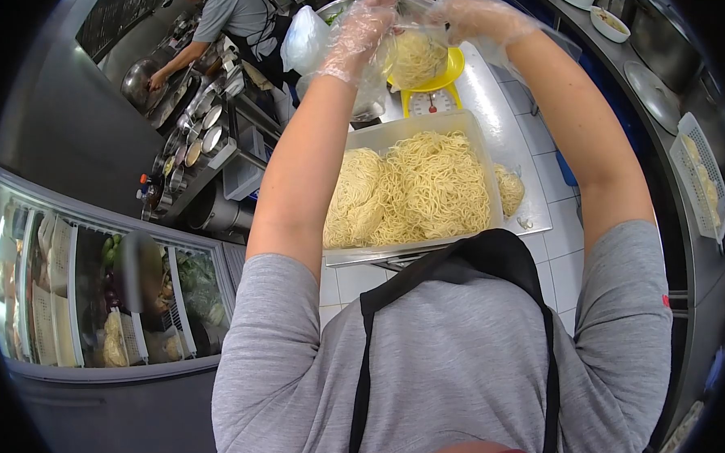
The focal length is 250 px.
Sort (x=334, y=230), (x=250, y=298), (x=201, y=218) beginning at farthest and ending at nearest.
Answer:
(x=201, y=218) > (x=334, y=230) > (x=250, y=298)

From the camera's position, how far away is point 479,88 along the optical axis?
510 mm

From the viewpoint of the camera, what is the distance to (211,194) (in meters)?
1.153

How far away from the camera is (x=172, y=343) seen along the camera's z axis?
743 mm

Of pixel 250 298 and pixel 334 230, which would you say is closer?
pixel 250 298

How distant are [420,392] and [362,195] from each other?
36.3 centimetres

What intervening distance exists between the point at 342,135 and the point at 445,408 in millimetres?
260

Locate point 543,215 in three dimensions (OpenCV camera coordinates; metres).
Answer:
(0.366, -0.024, 0.406)

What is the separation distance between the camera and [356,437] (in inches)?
4.63

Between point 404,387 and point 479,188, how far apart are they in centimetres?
36.3

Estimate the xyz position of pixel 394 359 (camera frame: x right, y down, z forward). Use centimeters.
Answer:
(2.3, 9.9, 16.7)

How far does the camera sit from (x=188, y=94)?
1051 millimetres

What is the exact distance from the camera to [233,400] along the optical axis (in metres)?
0.122

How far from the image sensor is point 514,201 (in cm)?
40.3

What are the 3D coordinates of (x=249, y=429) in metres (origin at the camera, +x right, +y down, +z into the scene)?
(-0.074, 0.130, 0.108)

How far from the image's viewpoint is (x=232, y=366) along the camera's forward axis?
0.460 feet

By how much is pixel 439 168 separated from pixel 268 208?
0.299 m

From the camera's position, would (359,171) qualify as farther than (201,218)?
No

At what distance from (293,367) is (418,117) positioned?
48.2 centimetres

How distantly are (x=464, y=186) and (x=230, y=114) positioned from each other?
3.150 feet

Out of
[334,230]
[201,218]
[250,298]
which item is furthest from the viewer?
[201,218]

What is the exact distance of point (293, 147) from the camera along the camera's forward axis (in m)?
0.219
